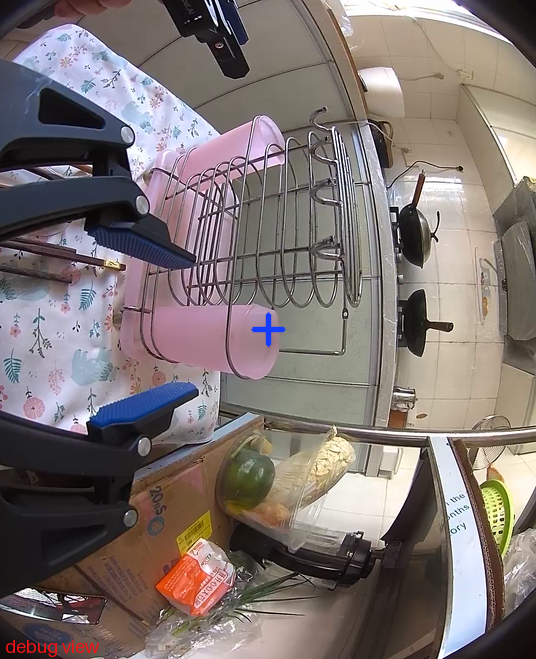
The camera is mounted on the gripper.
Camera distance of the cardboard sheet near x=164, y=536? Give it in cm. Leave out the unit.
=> 24.9
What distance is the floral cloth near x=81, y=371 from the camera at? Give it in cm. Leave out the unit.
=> 21.5
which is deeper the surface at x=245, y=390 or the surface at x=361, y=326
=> surface at x=245, y=390
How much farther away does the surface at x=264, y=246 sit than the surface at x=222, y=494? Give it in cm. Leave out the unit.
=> 68.8
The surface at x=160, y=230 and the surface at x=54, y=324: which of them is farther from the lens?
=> surface at x=54, y=324
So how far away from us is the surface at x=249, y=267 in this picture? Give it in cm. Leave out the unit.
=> 108.9
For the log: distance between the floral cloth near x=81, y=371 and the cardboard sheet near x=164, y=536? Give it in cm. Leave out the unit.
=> 25.3
